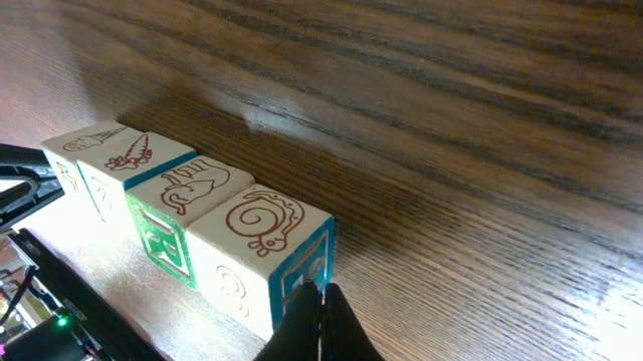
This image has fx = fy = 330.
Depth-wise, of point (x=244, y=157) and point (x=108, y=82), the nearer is point (x=244, y=157).
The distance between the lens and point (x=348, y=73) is 0.077 m.
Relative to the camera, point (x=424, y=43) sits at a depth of 0.064 m.
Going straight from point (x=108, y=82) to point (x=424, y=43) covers 0.139 m.
